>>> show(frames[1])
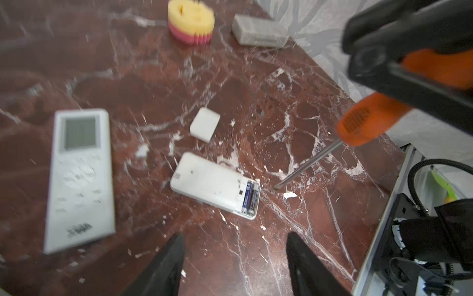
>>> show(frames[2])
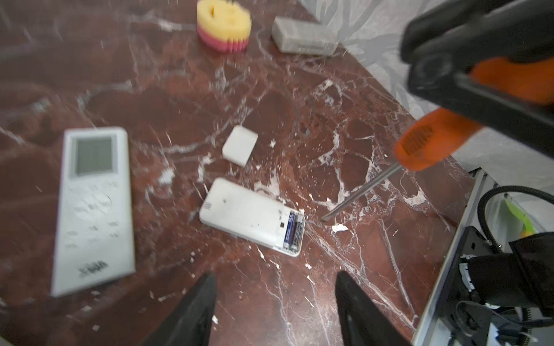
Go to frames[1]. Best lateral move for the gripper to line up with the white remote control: left.
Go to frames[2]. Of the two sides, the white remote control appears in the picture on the left.
